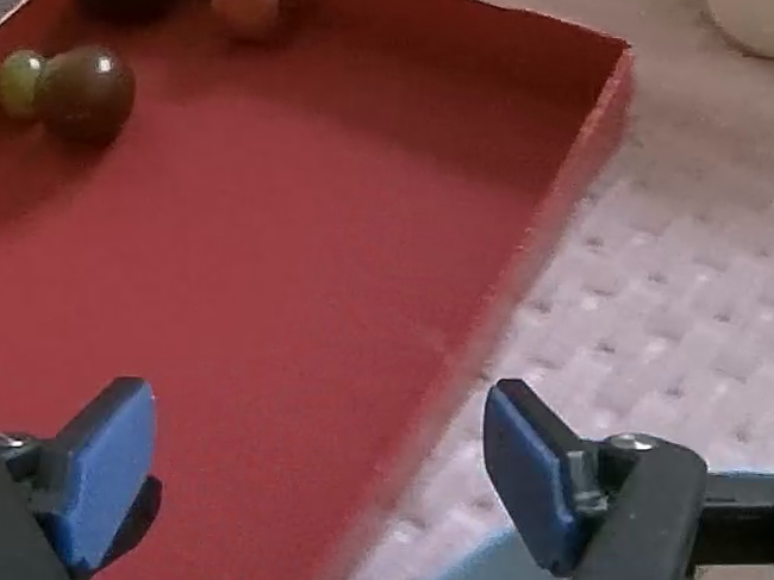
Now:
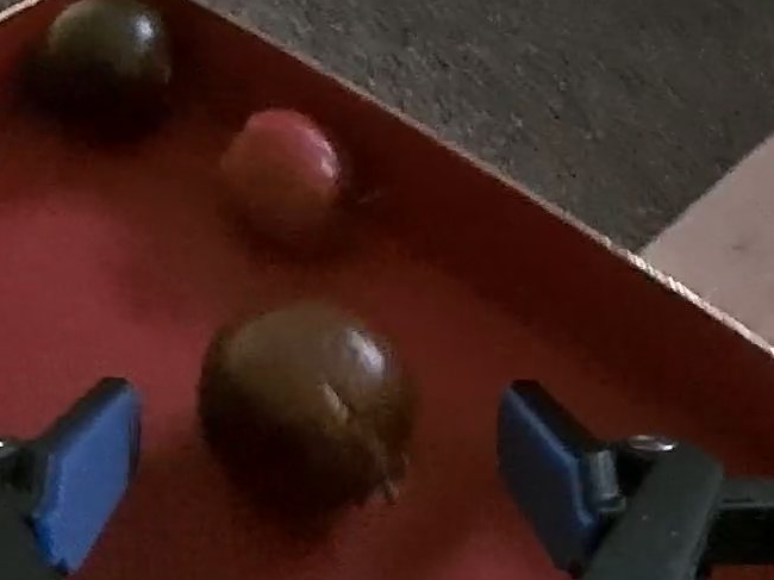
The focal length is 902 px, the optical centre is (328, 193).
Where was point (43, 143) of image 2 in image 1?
[107, 33]
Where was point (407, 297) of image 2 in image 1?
[330, 47]
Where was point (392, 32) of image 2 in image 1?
out of view
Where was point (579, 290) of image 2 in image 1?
[412, 9]
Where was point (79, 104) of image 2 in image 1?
[124, 2]
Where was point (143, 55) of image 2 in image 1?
out of view
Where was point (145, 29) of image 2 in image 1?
out of view
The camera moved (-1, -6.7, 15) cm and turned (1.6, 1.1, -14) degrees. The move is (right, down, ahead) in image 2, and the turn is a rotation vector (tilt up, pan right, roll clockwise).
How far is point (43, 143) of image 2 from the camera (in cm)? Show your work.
In image 1: (107, 33)
Lens distortion: too large to triangulate
Depth: about 22.3 cm
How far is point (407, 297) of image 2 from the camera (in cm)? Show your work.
In image 1: (330, 47)
Lens distortion: small
With the camera's turn undone = (330, 47) rotated by (-1.6, -1.1, 14) degrees = (345, 75)
Parallax in y = 75 - 297 = -222 px
Pixels from centre = 75 - 193 = -118 px
Depth = (focal length * move down - pixels from centre * move ahead) / parallax = (902 * (-6.7) - (-118) * 15) / (-222) = (-6043.4 - (-1770)) / (-222) = -4273.4 / (-222) = 19.2 cm
